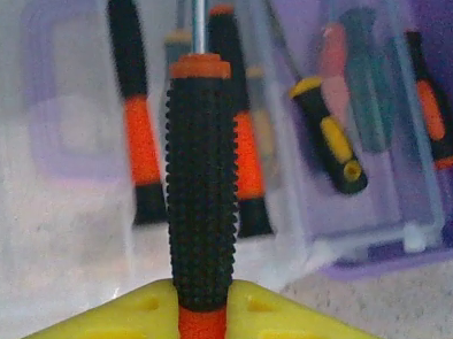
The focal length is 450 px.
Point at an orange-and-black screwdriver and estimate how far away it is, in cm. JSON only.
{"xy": [435, 102], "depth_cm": 29.3}
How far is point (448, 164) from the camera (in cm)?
29.2
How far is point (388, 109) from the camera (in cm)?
29.3
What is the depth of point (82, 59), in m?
0.29
